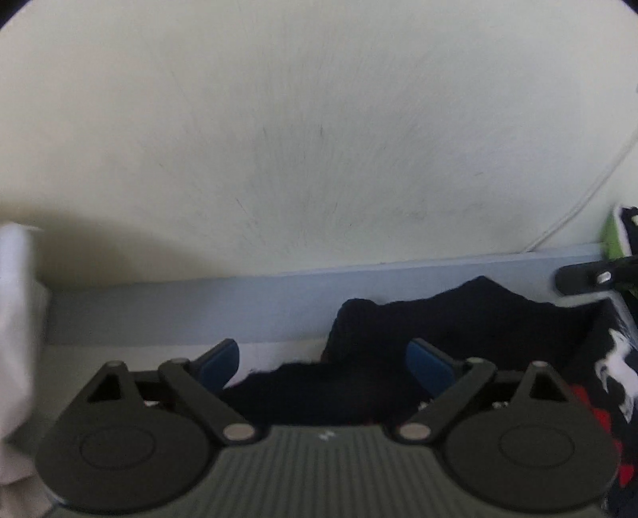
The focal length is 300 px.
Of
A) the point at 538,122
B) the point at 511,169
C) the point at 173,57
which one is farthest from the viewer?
the point at 511,169

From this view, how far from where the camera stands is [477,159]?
21.5 centimetres

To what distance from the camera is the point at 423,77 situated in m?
0.159

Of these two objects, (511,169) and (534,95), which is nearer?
(534,95)

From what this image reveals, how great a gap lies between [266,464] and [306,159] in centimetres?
18.8

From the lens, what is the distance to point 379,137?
193 mm

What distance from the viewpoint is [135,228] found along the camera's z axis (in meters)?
0.214

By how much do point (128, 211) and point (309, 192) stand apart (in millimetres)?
147

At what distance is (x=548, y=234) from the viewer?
0.307 m

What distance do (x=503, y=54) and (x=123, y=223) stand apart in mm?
325

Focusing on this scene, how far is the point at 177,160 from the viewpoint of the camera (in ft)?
0.587

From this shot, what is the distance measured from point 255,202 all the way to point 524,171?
0.825 feet

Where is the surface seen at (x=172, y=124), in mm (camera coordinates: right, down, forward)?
(-94, -90, 159)

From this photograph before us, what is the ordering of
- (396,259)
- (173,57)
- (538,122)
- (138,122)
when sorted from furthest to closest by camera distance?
(396,259) > (538,122) > (138,122) > (173,57)

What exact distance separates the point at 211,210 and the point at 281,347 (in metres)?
0.117

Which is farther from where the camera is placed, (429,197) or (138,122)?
(429,197)

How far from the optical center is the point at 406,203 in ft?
0.799

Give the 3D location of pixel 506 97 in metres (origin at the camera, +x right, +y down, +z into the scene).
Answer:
(0.146, -0.130, 0.170)

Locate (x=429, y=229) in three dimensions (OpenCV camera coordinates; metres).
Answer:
(0.106, -0.034, 0.271)

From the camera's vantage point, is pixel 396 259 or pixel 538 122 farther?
pixel 396 259

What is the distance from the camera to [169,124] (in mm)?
158

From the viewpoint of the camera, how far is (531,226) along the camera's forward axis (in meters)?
0.293

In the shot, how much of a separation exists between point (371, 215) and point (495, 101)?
14.6 centimetres
